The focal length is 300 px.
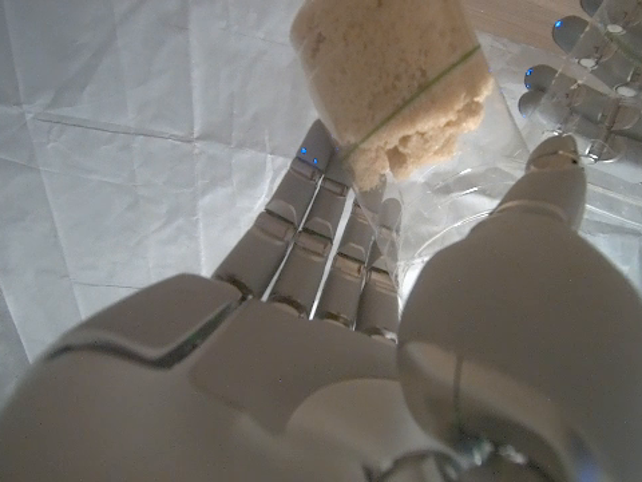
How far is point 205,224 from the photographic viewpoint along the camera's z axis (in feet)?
2.033

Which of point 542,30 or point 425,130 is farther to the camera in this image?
point 542,30

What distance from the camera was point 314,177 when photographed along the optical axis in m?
0.125

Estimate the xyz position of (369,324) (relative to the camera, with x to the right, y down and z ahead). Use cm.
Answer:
(1.9, 3.0, 11.3)

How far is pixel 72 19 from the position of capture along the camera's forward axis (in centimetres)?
49.7

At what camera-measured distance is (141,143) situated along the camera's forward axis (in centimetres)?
56.3

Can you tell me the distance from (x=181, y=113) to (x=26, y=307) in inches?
20.64

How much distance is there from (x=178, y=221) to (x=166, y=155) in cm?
11.6

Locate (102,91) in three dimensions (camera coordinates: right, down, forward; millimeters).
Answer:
(-350, -223, 532)

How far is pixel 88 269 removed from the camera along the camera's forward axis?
66.1 cm

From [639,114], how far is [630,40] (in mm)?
37

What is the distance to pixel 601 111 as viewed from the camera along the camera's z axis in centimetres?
16.0

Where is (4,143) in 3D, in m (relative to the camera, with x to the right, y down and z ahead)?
(-0.521, -0.147, 0.560)

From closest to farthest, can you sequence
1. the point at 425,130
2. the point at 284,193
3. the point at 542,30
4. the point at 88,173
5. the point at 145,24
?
the point at 425,130, the point at 284,193, the point at 542,30, the point at 145,24, the point at 88,173

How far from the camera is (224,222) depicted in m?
0.616

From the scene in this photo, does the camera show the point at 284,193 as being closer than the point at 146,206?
Yes

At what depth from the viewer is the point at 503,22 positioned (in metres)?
0.423

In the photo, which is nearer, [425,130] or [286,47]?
[425,130]

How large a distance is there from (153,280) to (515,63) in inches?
31.73

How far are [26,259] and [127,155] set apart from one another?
30.0 cm

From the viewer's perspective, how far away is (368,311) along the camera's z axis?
11.5 cm

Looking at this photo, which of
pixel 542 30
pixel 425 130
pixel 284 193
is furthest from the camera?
pixel 542 30

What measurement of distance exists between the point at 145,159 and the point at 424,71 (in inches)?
23.56
